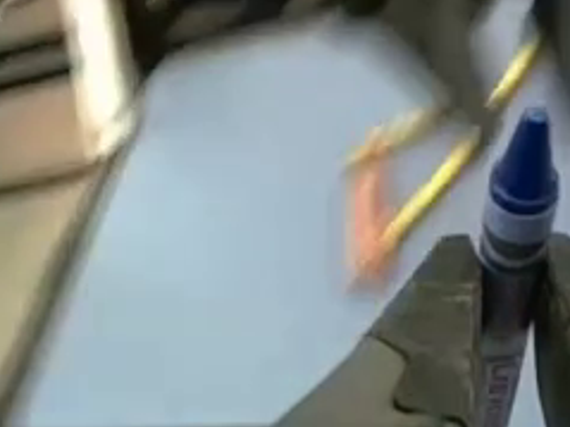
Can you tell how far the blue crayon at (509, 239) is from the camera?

approximately 9.0cm

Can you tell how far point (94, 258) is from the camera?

approximately 51.6cm

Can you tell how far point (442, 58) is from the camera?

approximately 19.5cm

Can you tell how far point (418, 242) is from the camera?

approximately 41.4cm

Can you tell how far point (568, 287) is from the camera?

approximately 8.4cm

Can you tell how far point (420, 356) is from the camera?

approximately 7.1cm

